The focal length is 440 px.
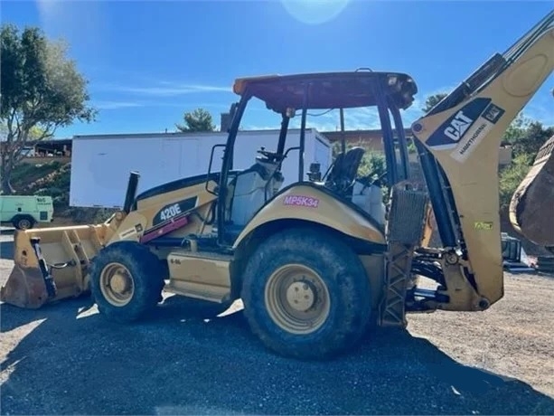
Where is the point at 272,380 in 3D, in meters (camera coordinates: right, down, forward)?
(-0.04, 1.35, 3.48)

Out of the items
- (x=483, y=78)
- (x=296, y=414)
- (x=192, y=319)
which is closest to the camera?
(x=296, y=414)

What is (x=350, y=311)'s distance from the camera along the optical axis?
3683 mm

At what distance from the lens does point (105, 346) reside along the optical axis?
13.7ft

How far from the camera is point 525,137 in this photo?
19.6m

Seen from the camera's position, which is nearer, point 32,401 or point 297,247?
point 32,401

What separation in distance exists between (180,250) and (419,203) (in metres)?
2.65

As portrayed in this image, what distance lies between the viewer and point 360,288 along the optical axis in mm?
3712

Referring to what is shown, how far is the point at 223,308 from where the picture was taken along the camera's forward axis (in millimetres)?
5614

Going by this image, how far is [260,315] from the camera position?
4055 millimetres

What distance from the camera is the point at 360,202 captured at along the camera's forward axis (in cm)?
423

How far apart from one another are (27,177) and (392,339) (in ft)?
106

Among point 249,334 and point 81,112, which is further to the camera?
point 81,112

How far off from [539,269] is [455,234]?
809 centimetres

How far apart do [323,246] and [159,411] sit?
5.91ft

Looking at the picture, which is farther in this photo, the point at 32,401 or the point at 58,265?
the point at 58,265

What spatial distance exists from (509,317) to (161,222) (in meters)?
4.52

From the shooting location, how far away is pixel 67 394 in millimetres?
3240

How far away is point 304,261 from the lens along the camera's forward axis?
3888mm

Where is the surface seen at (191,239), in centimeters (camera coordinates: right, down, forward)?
(-96, 35, 495)

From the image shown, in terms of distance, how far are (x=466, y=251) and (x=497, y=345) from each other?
1.47 m

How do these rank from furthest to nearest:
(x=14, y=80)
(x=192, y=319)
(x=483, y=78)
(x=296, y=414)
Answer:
(x=14, y=80), (x=192, y=319), (x=483, y=78), (x=296, y=414)

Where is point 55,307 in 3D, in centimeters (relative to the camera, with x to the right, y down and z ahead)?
(-274, 124, 550)
